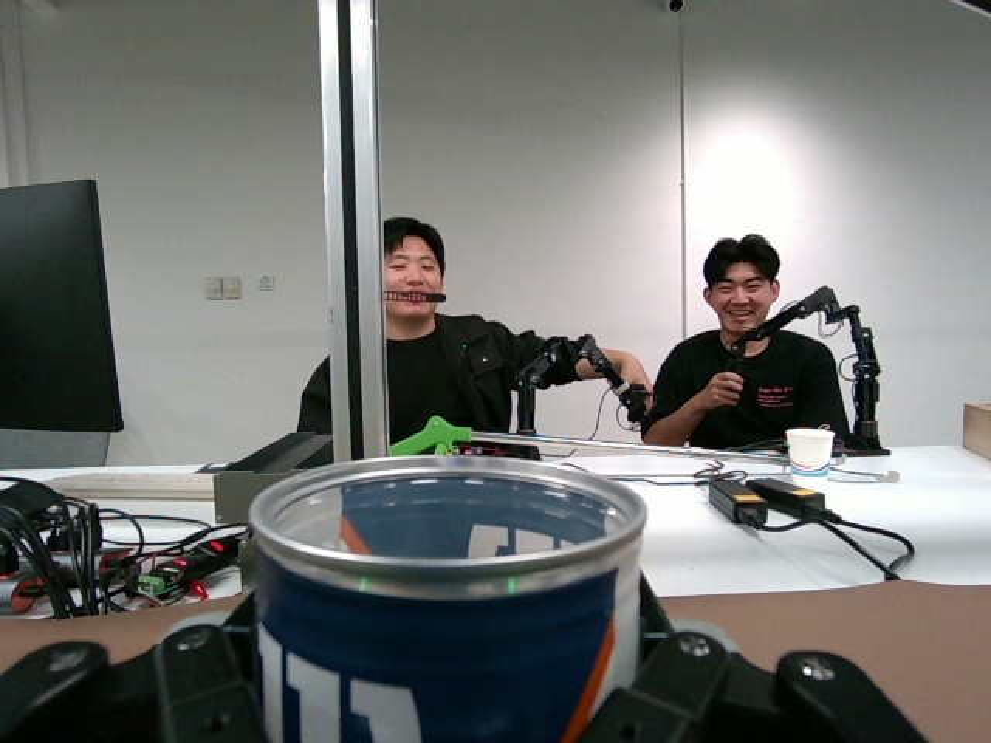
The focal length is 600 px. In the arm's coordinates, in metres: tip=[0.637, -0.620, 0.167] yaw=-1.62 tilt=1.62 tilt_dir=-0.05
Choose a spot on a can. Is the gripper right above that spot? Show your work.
Can: at (445, 599)
Spot straight below the gripper: (462, 604)
Error right in the image ≈ 0.002 m
Error up in the image ≈ -0.071 m
Image right, in the arm's axes = (cos(yaw), sin(yaw)) = (cos(-1.62), sin(-1.62)) = (-0.049, -0.999)
Image up, in the arm's axes = (-sin(yaw), cos(yaw)) = (0.999, -0.049)
Move = error right × image right + error up × image up = 0.002 × (-0.049, -0.999) + (-0.071) × (0.999, -0.049) = (-0.071, 0.001) m
Target = tip + move = (0.637, -0.620) + (-0.071, 0.001) = (0.566, -0.619) m
Distance to move = √((-0.071)² + 0.001²) = 0.071 m
Lined up (within 0.02 m)? 0.071 ≥ 0.02, so no
